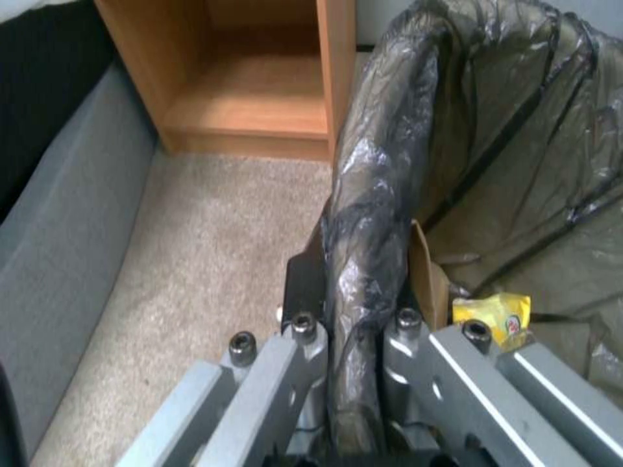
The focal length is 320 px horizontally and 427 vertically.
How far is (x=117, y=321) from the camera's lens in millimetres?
589

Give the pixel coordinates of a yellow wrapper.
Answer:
(493,315)

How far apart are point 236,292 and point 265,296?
0.186 ft

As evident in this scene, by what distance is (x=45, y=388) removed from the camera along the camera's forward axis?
1.628ft

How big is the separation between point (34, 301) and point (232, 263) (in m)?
0.297

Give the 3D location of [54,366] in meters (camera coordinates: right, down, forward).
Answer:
(-0.414, 0.156, 0.508)

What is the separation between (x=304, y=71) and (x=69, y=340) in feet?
1.957

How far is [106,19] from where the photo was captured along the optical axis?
1.818 ft

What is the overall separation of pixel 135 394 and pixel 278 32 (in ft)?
2.225

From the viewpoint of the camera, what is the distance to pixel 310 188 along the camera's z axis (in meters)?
0.656

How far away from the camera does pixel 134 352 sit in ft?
1.833

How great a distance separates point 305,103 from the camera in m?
0.671

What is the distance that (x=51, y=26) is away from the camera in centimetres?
47.6

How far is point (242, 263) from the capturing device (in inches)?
23.86

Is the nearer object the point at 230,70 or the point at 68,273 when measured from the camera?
the point at 68,273

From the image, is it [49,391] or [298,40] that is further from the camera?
[298,40]

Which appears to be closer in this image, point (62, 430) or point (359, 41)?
point (62, 430)

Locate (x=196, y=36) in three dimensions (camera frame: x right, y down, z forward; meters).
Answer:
(-0.285, -0.371, 0.786)
